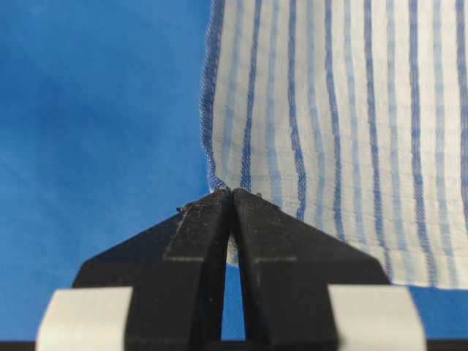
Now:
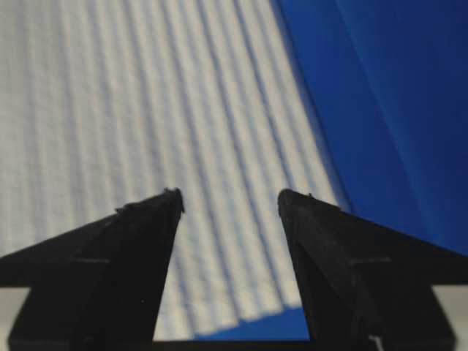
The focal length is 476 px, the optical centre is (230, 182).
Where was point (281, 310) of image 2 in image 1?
out of view
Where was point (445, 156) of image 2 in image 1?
out of view
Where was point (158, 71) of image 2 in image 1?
out of view
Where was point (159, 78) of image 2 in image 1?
out of view
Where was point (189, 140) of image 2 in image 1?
out of view
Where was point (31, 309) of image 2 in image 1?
on the gripper
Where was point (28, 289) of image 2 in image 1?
on the gripper
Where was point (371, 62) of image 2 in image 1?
out of view
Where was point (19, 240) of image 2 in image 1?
[281, 116]
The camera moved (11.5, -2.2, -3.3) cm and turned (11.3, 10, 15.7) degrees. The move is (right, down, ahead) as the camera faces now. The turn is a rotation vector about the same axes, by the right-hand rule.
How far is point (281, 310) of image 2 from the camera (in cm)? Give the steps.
Same point in image 1: out of view, so can't triangulate
Estimated depth ≈ 28.8 cm
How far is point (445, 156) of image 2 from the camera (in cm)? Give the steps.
Same point in image 1: out of view, so can't triangulate
Estimated depth ≈ 31.8 cm
